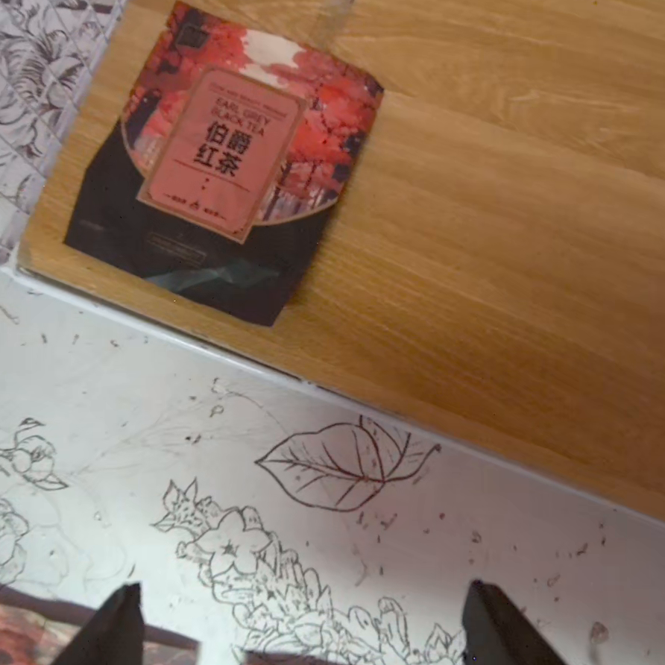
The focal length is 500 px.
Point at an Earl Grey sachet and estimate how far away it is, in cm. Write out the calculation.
Pixel: (219, 156)
Edges: (166, 288), (279, 37)
Span in the image = sqrt((279 - 166)^2 + (288 - 37)^2) = 275 px
True span: about 8.9 cm
Distance = focal length * true span / span in the image = 500 * 8.9 / 275 = 16.2 cm
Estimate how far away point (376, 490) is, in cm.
16.1
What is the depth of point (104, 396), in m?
0.169
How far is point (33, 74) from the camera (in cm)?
19.1
